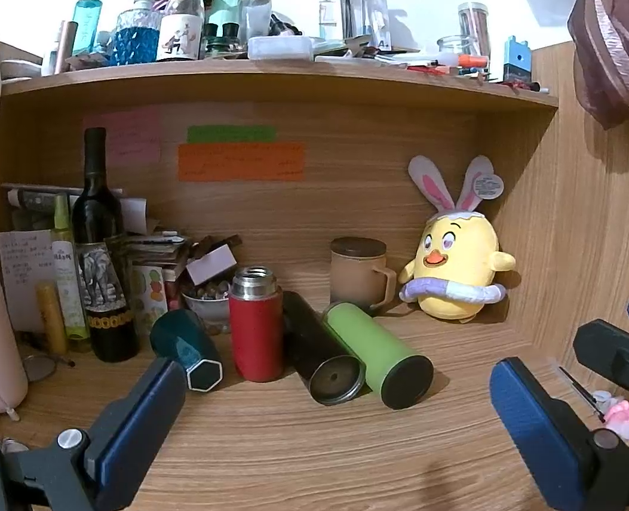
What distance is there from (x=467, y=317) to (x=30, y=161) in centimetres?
76.8

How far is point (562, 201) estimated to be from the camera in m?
0.42

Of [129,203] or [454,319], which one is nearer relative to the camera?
[129,203]

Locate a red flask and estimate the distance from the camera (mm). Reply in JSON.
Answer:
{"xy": [255, 328], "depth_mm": 391}

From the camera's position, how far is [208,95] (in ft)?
1.57

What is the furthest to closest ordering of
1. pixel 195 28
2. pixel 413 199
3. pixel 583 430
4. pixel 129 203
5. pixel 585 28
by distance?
pixel 413 199 → pixel 129 203 → pixel 195 28 → pixel 585 28 → pixel 583 430

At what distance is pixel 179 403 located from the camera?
0.10 metres

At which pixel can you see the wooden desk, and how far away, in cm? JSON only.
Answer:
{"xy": [309, 480], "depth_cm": 27.0}

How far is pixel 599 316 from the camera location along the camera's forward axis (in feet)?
1.15

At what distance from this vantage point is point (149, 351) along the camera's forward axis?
460mm

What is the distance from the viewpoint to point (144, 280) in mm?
482

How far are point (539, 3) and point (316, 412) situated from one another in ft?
2.37

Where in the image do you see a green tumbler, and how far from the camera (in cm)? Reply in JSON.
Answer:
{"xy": [378, 354], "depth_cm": 36.9}

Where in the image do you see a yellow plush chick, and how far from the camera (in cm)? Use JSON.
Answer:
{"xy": [456, 259], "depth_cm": 52.6}

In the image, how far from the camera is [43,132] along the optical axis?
0.48 meters

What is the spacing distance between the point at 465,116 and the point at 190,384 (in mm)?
624

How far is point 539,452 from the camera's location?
0.227ft

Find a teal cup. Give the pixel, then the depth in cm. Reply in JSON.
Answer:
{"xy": [188, 348], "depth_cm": 37.8}

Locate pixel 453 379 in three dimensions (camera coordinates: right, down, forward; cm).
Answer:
(17.1, 15.5, 41.5)

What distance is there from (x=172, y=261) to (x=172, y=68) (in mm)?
267

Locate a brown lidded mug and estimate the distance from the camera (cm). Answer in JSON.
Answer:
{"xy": [358, 270], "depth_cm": 55.9}

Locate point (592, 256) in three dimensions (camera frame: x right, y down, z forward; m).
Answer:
(0.350, 0.002, 0.367)

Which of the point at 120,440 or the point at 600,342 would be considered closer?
the point at 120,440
